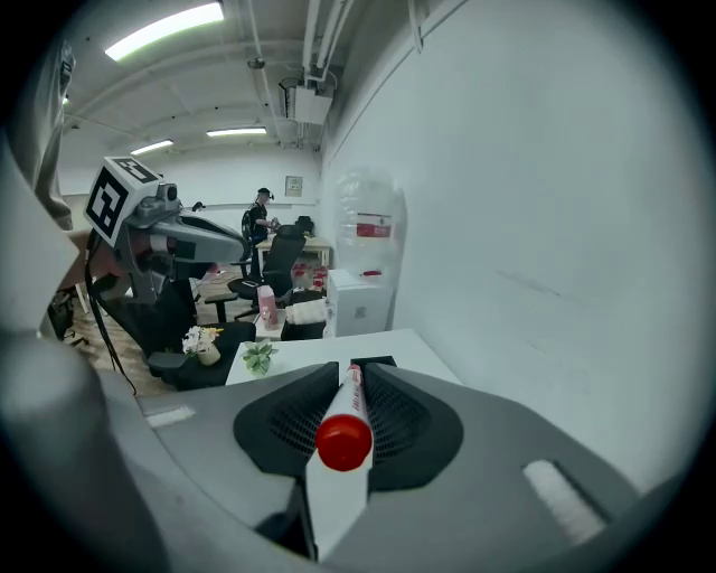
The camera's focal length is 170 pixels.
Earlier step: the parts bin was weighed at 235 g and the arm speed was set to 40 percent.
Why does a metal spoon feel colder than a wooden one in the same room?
Metal conducts heat away from your hand faster than wood does, so it feels colder.
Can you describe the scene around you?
I'm in a white-walled room with long ceiling lights, and a marker with a red end is between my gripper's fingers. Ahead are a white table with a small green plant, some flowers in a pot and black office chairs. Further back, a person in dark clothes and a cap stands by a table.
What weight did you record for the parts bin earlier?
The parts bin weighed 235 g.
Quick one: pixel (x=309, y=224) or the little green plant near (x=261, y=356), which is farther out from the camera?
pixel (x=309, y=224)
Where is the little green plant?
It is on the white table, just beyond my gripper.
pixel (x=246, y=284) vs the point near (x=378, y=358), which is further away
pixel (x=246, y=284)
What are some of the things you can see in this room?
Marker, green plant, potted flowers, office chairs, table, person, ceiling lights
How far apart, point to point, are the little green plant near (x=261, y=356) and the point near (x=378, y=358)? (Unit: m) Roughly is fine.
approx. 0.3 metres
